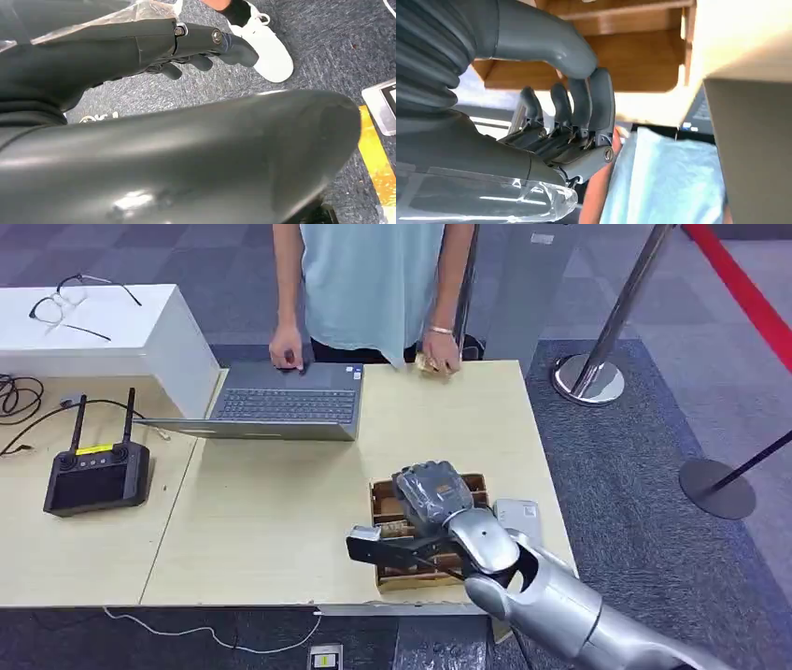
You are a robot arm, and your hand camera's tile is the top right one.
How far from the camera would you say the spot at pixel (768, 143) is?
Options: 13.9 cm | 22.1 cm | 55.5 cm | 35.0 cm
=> 22.1 cm
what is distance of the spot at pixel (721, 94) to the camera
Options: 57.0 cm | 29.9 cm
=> 29.9 cm
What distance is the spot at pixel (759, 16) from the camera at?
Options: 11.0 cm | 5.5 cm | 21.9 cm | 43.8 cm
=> 21.9 cm
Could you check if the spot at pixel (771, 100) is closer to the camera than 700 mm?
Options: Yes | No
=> Yes
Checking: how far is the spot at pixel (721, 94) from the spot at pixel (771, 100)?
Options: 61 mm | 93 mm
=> 61 mm
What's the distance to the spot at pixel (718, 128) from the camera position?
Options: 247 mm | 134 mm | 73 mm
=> 247 mm
